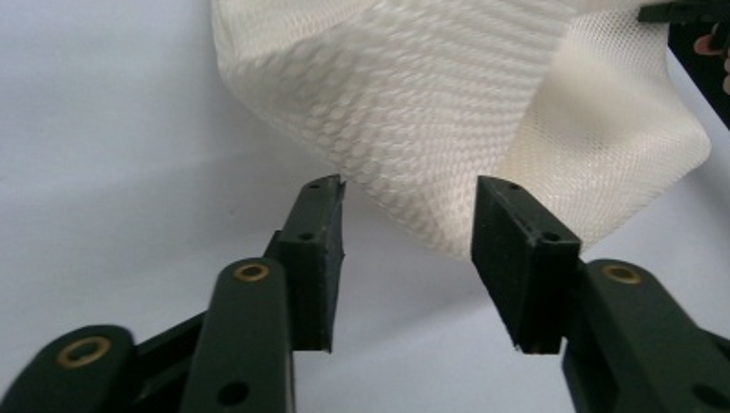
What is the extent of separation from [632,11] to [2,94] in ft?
1.30

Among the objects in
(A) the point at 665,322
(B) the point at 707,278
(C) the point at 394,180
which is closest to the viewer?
(A) the point at 665,322

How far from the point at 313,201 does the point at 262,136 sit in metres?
0.09

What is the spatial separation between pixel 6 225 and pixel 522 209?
0.15 meters

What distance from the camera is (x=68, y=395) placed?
0.05 meters

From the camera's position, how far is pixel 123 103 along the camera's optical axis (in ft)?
0.50

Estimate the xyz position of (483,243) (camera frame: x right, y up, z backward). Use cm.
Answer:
(3.1, -1.0, -10.2)

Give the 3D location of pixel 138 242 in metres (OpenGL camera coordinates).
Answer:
(-0.078, -0.012, -0.136)

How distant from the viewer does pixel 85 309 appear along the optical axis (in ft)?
0.40

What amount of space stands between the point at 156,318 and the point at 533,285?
0.12 m

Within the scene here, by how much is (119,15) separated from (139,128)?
0.185ft

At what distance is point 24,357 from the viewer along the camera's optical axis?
11.2 cm

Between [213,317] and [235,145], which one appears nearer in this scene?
[213,317]

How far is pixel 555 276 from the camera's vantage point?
0.08 meters

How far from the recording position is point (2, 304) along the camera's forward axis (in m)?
0.12

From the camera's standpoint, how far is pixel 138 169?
0.14 meters

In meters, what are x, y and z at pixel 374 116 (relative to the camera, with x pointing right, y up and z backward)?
(0.003, 0.027, -0.117)

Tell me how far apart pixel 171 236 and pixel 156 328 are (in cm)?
3.1

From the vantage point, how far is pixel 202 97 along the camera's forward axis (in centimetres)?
16.8

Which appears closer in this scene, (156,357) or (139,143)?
(156,357)

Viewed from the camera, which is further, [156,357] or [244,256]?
[244,256]

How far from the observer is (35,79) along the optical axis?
0.14 meters

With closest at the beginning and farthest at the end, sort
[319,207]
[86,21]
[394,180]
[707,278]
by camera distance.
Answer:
[319,207] → [394,180] → [86,21] → [707,278]
